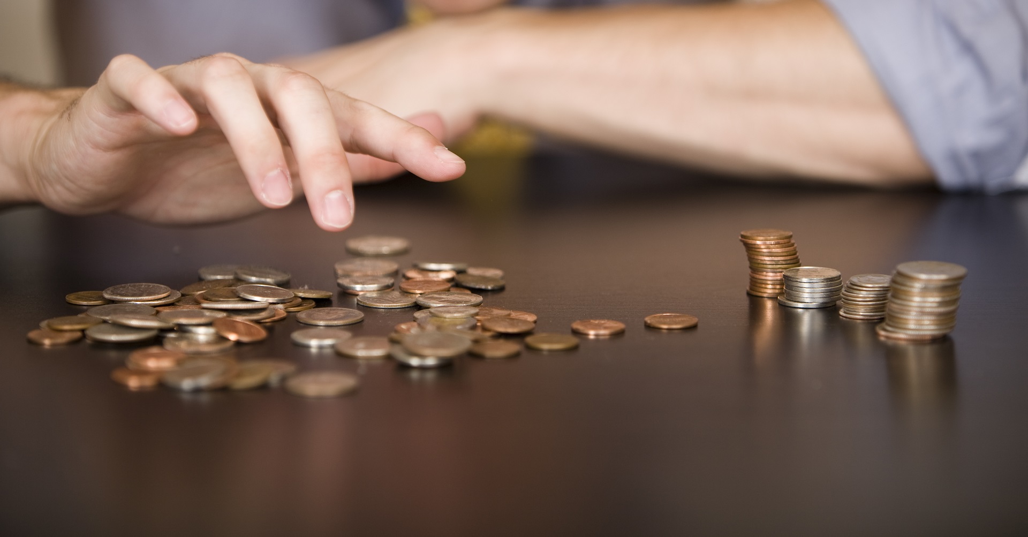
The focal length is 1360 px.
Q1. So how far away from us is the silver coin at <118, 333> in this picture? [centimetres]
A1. 45.7 centimeters

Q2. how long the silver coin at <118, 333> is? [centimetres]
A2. 2.4 centimeters

